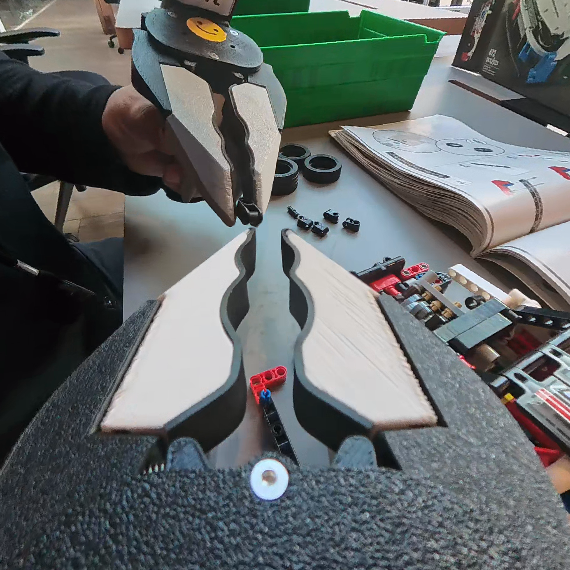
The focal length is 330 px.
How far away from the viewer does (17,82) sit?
0.254 m

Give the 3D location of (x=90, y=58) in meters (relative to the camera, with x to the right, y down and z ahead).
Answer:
(-1.956, -2.290, 3.096)

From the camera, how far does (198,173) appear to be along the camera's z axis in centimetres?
15.5

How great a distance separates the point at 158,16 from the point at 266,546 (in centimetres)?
25.3

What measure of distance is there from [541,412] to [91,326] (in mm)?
277

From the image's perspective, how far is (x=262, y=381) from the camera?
0.200m

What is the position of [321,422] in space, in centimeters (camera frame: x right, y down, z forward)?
(0.8, 2.9, 7.4)

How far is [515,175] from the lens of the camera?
0.305m

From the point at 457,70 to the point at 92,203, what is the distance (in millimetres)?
1473

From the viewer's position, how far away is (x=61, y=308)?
0.235 meters

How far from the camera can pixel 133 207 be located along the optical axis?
0.322 m

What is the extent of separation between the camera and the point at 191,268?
0.882ft

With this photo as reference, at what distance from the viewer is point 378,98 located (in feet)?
1.558

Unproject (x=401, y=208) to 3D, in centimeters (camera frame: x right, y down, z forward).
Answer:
(11.6, -8.1, 33.6)

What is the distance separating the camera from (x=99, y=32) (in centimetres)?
382.1

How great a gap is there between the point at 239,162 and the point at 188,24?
0.102 metres
